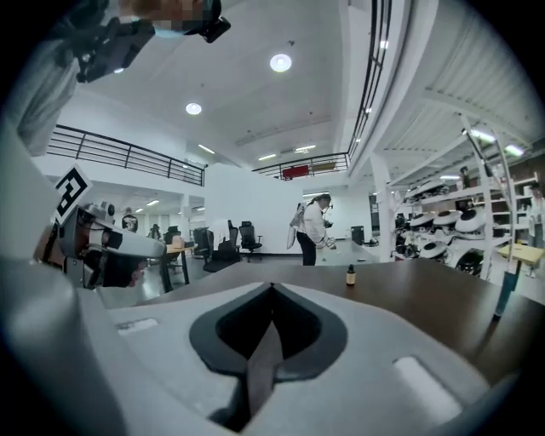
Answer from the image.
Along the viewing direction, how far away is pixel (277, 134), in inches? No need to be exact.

about 249 inches

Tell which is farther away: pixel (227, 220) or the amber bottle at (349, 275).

pixel (227, 220)

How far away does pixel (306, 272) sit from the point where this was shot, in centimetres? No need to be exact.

about 61 centimetres

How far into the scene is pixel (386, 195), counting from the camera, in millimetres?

about 1977 millimetres

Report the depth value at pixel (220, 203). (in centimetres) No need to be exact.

about 443 centimetres

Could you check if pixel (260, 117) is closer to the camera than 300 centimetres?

no

